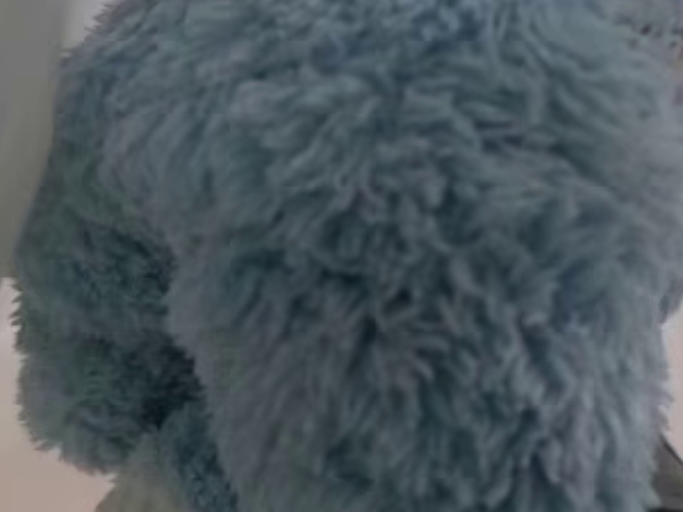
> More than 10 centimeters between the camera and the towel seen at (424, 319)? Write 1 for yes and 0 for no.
0
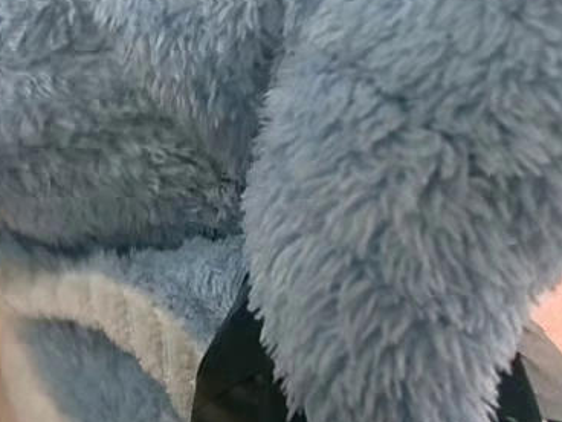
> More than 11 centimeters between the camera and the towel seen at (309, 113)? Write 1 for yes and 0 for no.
0
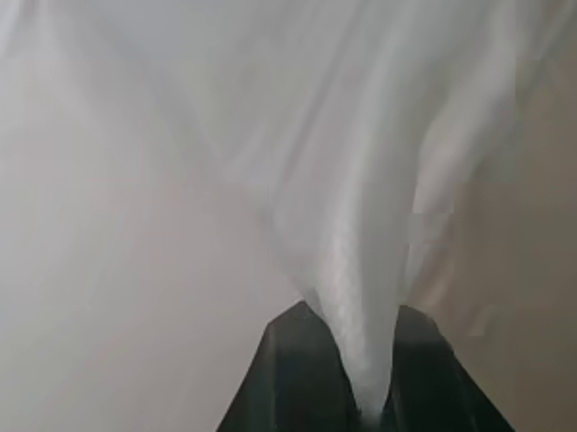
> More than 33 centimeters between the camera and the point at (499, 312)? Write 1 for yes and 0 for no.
0
